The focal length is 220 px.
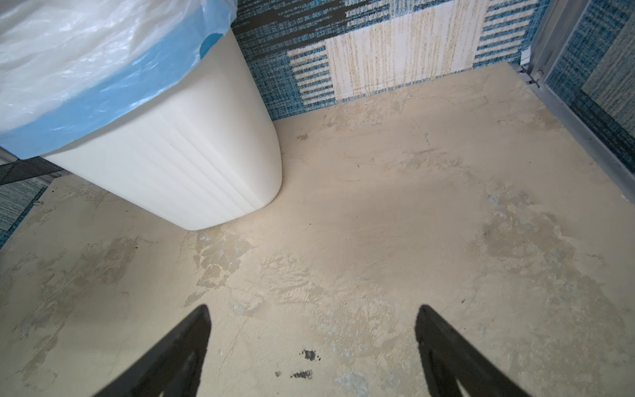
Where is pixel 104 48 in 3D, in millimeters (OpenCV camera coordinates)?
(-138, -91, 147)

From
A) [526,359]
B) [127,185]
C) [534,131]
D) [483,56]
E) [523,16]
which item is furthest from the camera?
[483,56]

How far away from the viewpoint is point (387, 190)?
320 millimetres

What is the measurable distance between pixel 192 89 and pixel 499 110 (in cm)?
41.4

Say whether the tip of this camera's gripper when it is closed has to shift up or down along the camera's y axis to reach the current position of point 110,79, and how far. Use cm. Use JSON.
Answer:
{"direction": "up", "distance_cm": 12.8}

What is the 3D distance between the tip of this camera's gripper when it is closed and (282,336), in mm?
197

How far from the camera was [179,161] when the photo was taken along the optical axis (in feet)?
0.78

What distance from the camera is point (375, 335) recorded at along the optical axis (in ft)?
0.77

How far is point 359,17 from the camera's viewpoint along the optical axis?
0.36 meters

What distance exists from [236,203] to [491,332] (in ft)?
1.05

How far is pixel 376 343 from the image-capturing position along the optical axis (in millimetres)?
232

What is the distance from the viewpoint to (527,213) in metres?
0.26

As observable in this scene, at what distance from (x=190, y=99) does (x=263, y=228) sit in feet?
0.64

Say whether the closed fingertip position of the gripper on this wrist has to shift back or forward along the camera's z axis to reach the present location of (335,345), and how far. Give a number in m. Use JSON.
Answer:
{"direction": "forward", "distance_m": 0.147}

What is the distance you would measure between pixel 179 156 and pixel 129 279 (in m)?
0.26

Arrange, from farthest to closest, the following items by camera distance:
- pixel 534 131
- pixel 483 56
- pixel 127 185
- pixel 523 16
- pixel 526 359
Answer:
pixel 483 56 > pixel 523 16 > pixel 534 131 > pixel 127 185 > pixel 526 359

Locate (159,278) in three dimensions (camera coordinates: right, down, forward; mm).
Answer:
(-240, 120, 347)

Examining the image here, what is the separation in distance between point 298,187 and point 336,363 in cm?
22.6

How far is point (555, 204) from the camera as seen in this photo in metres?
0.25

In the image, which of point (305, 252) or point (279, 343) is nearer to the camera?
point (279, 343)

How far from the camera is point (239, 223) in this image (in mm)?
361

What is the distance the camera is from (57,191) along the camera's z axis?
1.905ft

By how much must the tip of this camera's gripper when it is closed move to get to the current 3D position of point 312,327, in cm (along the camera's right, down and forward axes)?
(-0.1, 9.0, 16.1)

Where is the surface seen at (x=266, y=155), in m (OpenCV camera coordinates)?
(-0.067, -0.052, 0.313)

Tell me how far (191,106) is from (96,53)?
0.06 m

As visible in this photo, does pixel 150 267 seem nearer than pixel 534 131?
No

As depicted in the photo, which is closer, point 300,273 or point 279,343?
point 279,343
